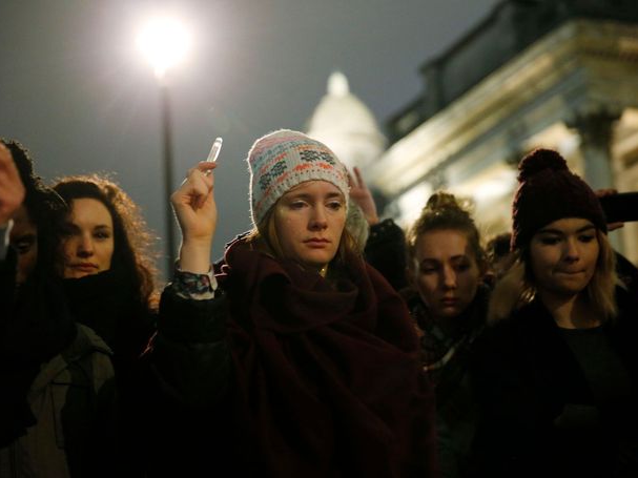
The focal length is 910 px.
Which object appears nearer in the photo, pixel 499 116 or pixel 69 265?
pixel 69 265

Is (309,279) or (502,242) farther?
(502,242)

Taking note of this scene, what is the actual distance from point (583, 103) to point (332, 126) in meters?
15.2

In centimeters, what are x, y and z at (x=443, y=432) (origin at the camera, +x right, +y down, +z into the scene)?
(52, 81, 381)

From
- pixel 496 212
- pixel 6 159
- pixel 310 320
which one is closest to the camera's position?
pixel 6 159

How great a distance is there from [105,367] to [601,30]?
2321 cm

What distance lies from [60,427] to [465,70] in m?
31.0

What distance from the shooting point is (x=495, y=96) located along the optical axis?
28.2m

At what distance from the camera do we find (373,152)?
36821mm

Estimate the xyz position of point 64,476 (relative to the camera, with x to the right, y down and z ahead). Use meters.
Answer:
(-0.81, 0.75, 2.86)

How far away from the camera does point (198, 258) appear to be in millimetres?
2645

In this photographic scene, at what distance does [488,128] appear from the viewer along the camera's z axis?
29.5m

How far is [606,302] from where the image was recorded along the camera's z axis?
12.0 ft

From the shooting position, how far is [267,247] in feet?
10.4

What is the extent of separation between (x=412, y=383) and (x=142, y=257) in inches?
66.2

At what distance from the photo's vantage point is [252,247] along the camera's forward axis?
3.21 metres

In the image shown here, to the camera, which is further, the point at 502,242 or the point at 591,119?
the point at 591,119

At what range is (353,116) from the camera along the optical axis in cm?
3881

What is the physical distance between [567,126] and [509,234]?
20.6 metres

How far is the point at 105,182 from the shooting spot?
4204mm

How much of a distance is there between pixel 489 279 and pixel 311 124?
35.3 meters

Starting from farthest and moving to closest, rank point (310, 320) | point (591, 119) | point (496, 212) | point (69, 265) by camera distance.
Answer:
point (496, 212), point (591, 119), point (69, 265), point (310, 320)

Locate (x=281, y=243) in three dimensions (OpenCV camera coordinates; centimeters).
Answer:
(-13, 1, 312)
